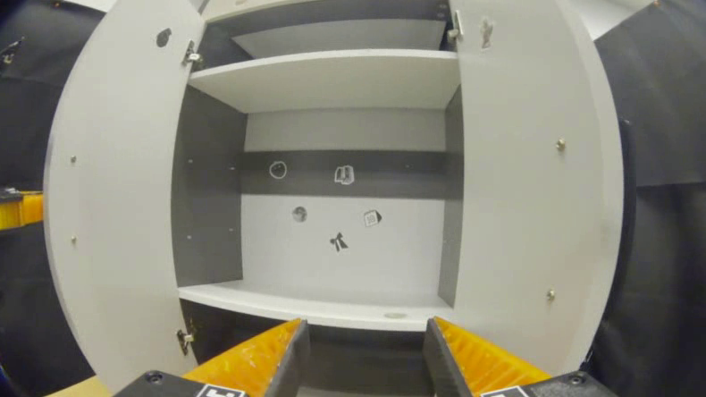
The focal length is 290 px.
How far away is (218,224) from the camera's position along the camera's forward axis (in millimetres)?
605

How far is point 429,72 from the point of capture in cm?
42.3

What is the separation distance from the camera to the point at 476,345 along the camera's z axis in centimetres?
10.4

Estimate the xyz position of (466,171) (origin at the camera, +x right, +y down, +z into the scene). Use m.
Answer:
(0.145, -0.041, 0.343)

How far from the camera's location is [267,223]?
699mm

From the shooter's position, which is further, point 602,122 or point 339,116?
point 339,116

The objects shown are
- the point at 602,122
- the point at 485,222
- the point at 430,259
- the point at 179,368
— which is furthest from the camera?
the point at 430,259

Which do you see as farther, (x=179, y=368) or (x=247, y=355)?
(x=179, y=368)

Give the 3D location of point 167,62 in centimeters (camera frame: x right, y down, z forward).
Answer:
(-33.3, -28.0, 37.7)

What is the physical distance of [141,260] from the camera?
369 mm

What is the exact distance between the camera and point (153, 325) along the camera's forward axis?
364mm

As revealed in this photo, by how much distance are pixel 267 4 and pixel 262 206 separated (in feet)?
1.757

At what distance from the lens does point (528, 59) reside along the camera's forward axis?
0.151 meters

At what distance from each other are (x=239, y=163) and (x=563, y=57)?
2.322 feet

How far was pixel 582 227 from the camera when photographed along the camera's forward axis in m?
0.106

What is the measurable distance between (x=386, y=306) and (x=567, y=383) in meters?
0.480

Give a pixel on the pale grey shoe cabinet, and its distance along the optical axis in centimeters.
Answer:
(330, 76), 46.2 centimeters
